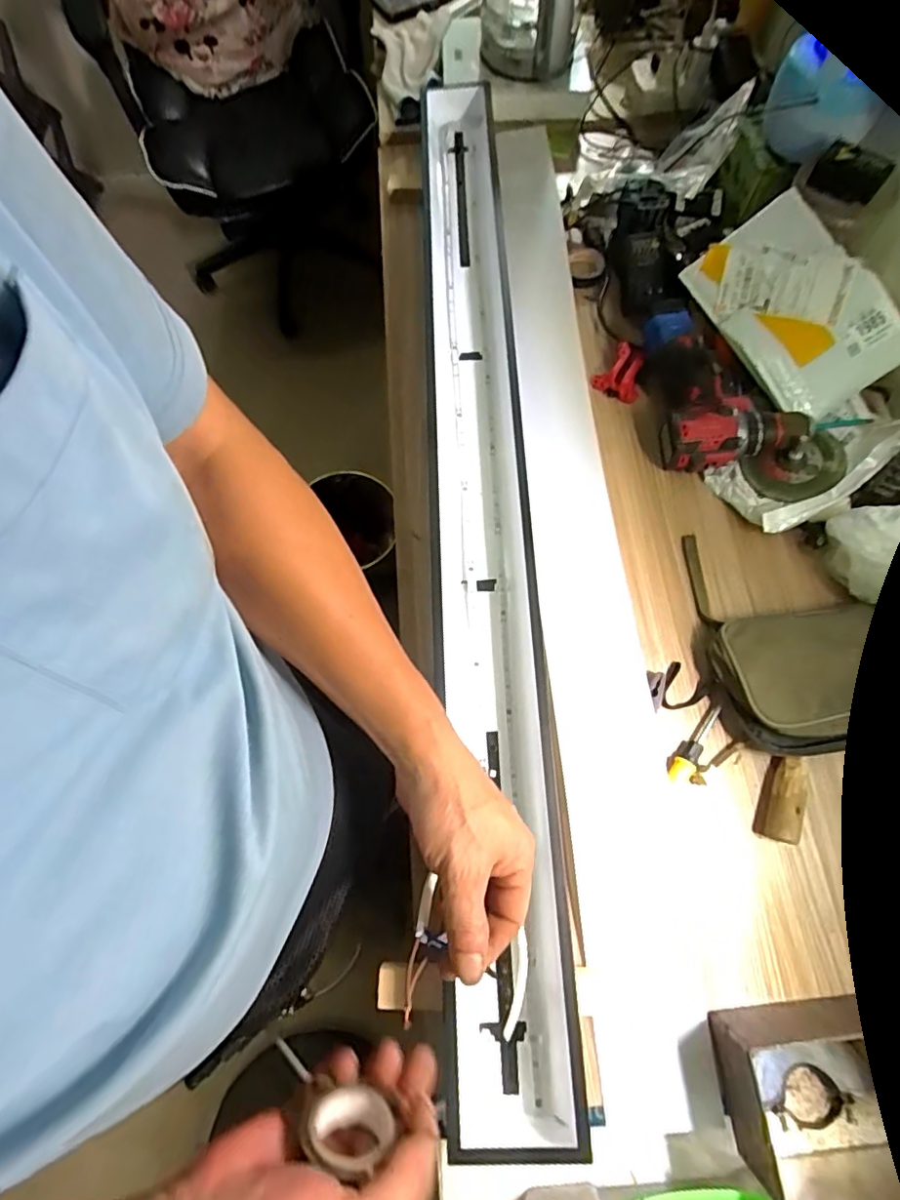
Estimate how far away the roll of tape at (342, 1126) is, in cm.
29.0
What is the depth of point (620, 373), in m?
0.655
